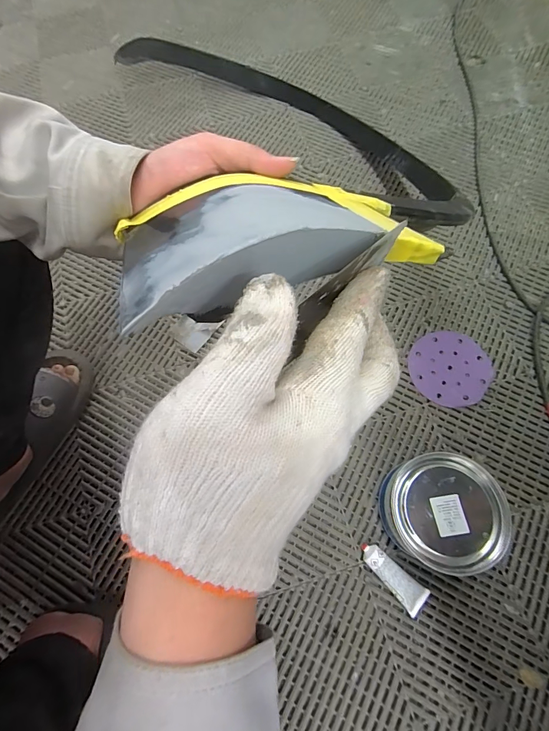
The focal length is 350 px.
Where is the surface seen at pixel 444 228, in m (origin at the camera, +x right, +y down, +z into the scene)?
(0.337, -0.272, 0.703)

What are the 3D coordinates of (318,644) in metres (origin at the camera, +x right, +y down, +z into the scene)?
(0.062, 0.394, 0.502)

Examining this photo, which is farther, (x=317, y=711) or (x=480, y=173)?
(x=480, y=173)

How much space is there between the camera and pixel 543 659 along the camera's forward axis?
0.47m

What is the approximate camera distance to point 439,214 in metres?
0.71

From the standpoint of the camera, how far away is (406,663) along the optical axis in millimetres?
484

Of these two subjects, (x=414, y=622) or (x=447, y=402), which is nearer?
(x=414, y=622)

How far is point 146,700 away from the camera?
11.5cm

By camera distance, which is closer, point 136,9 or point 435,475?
point 435,475

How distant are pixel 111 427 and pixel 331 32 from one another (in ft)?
3.29

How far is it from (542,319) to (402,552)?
0.47m

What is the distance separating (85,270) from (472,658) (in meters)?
0.90

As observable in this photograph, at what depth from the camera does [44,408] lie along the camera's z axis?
0.55 meters

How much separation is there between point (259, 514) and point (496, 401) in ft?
1.97

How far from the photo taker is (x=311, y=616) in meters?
0.51

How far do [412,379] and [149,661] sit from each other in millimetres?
583

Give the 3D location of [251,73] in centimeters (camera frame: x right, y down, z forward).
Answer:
(-5.0, -64.5, 78.2)

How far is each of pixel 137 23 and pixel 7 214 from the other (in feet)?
3.11

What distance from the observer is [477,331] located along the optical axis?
0.64 meters

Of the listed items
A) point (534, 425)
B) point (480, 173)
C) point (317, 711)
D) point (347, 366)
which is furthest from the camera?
point (480, 173)

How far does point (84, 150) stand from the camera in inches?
9.41

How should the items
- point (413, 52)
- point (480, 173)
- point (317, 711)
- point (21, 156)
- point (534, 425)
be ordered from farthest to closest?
1. point (413, 52)
2. point (480, 173)
3. point (534, 425)
4. point (317, 711)
5. point (21, 156)

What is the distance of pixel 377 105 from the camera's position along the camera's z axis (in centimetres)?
78.3
